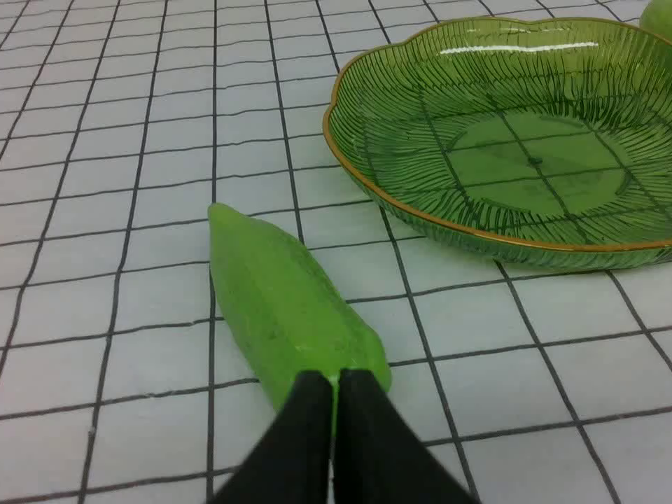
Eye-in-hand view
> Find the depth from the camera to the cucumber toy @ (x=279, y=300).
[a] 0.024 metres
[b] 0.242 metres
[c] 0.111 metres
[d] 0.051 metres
b
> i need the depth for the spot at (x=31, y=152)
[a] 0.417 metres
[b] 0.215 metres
a
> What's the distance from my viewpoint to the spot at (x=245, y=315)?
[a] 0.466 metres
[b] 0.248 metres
b
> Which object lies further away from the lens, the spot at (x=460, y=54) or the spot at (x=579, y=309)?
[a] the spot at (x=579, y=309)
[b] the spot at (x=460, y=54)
b
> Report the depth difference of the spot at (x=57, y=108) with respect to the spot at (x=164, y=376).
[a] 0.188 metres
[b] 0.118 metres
a
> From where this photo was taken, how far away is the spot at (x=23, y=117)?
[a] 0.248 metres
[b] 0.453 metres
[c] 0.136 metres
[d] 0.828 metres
b
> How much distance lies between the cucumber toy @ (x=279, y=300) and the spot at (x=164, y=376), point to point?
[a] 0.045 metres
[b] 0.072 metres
b
